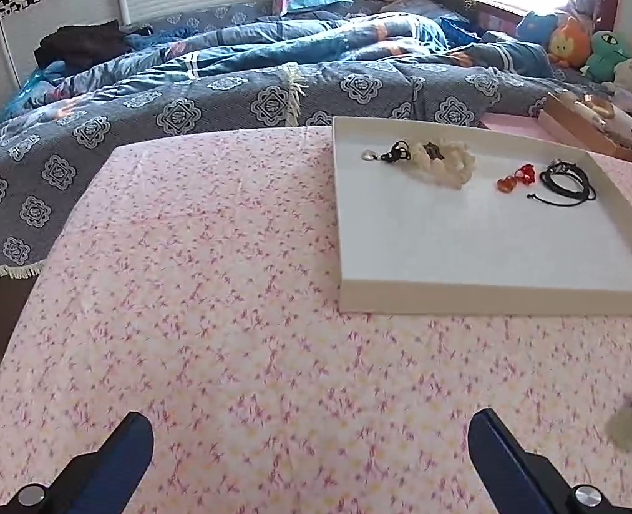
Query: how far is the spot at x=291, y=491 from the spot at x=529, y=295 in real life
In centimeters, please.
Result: Roughly 19.7 cm in a straight line.
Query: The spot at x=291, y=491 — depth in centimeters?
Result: 17.3 cm from the camera.
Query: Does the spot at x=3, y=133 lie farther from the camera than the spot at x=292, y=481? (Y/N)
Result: Y
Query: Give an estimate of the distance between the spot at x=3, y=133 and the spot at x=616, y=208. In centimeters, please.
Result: roughly 185.7 cm
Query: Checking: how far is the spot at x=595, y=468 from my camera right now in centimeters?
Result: Its depth is about 16.8 cm.
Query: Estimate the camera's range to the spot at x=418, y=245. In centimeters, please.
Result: Roughly 30.4 cm from the viewpoint.
